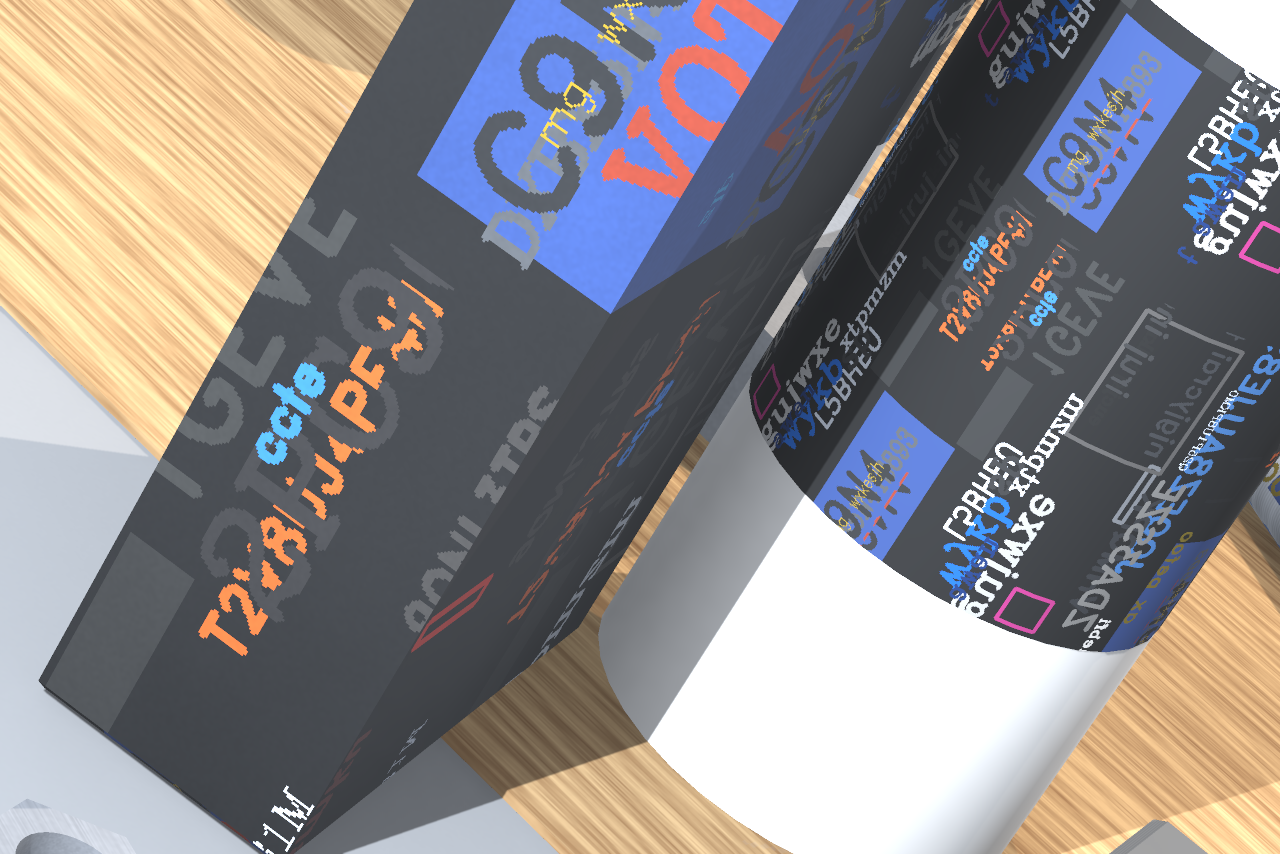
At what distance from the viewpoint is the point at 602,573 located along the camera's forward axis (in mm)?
523

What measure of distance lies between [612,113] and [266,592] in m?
0.068

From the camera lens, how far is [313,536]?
44.5 centimetres

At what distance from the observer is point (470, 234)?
1.406ft

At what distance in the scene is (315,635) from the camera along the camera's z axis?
44.8 cm

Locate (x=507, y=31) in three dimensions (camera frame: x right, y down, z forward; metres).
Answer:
(-0.013, -0.040, 0.421)

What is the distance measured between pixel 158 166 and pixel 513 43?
170 mm

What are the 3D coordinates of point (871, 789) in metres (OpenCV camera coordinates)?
(0.028, 0.044, 0.511)

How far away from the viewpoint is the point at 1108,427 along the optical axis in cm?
48.7

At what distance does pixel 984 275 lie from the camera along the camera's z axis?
1.594 ft

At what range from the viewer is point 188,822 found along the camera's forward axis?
1.505 ft

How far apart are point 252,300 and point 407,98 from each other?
0.029 meters

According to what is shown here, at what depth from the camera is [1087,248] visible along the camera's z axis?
0.479m

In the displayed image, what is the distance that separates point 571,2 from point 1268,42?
0.090 metres

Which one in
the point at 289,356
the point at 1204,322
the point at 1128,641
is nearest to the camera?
the point at 289,356

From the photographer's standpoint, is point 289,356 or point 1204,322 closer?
point 289,356

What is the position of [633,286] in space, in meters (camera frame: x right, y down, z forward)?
(-0.001, -0.014, 0.426)

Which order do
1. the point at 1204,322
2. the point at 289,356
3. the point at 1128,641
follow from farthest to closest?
the point at 1128,641 → the point at 1204,322 → the point at 289,356

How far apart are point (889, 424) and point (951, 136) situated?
35mm

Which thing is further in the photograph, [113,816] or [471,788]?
[471,788]

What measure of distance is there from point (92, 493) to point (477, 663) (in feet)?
0.179

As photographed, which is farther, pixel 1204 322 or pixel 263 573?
pixel 1204 322

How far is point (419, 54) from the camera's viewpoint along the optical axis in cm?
42.5
